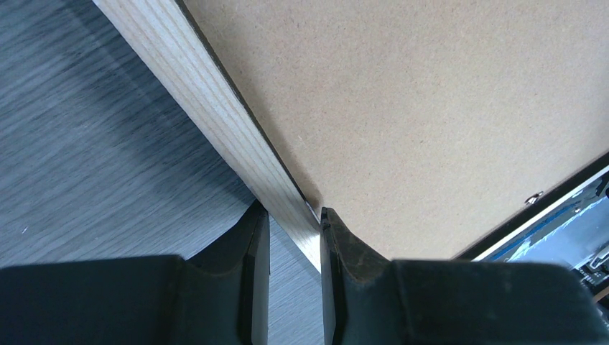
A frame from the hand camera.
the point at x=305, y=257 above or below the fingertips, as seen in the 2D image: Below
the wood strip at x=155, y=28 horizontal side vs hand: Left
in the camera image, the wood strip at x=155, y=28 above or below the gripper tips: Above
